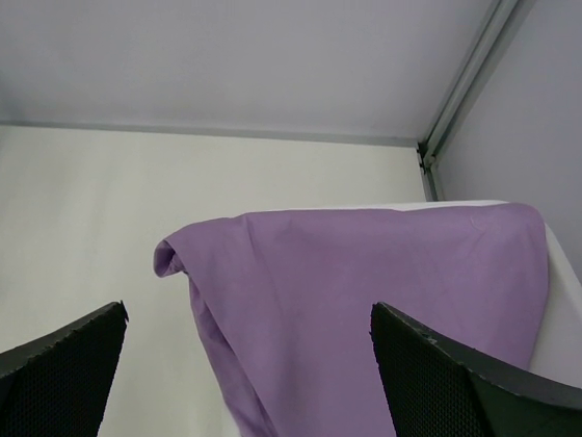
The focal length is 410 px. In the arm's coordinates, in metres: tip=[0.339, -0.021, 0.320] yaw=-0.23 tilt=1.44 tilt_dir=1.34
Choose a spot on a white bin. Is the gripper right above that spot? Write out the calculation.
White bin: at (561, 345)
Where the gripper would land: (244, 388)
Error right in the image: about 0.248 m
Error up in the image: about 0.047 m
Image right, in the arm's axes = (cos(yaw), sin(yaw)) = (cos(-0.23), sin(-0.23)) = (0.974, -0.228)
Image up, in the arm's axes = (-sin(yaw), cos(yaw)) = (0.228, 0.974)
Move = error right * image right + error up * image up = 0.248 * (0.974, -0.228) + 0.047 * (0.228, 0.974) = (0.252, -0.011) m
New position = tip + move = (0.339, -0.021) + (0.252, -0.011) = (0.591, -0.032) m
Distance to move = sqrt(0.252^2 + (-0.011)^2) = 0.252 m
Lined up (within 0.02 m)? 0.252 >= 0.02, so no
